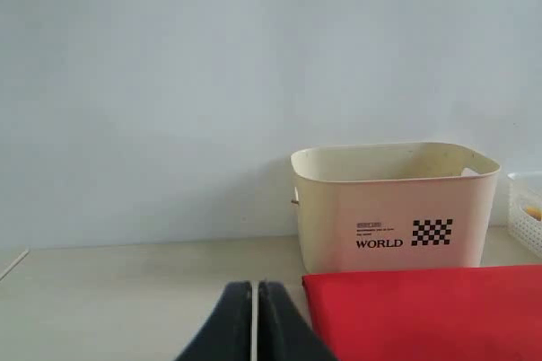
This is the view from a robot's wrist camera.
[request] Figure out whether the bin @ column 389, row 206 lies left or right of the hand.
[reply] Right.
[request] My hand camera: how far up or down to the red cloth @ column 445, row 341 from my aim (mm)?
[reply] Down 211 mm.
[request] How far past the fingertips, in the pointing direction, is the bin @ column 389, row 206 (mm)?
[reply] 389 mm.
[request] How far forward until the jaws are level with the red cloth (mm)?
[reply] 254 mm.
